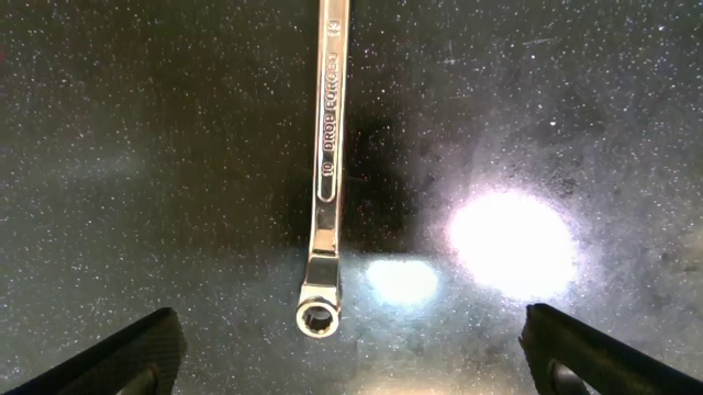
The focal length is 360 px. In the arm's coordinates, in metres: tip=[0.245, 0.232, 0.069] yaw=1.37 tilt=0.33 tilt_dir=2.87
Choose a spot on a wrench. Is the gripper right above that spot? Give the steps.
Wrench: pixel (327, 165)
Going straight down, the gripper lands at: (350, 261)
Offset right in the image ≈ -0.010 m
Offset up in the image ≈ 0.042 m
Image right, in the arm's axes = (cos(yaw), sin(yaw)) = (cos(1.37), sin(1.37)) = (0.199, 0.980)
Image up, in the arm's axes = (-sin(yaw), cos(yaw)) = (-0.980, 0.199)
Move = offset right * image right + offset up * image up = -0.010 * (0.199, 0.980) + 0.042 * (-0.980, 0.199) = (-0.043, -0.001) m
New position = tip + move = (0.245, 0.232) + (-0.043, -0.001) = (0.202, 0.231) m
Length of the move = sqrt((-0.043)^2 + (-0.001)^2) = 0.043 m
Lined up (within 0.02 m)? 0.043 >= 0.02, so no
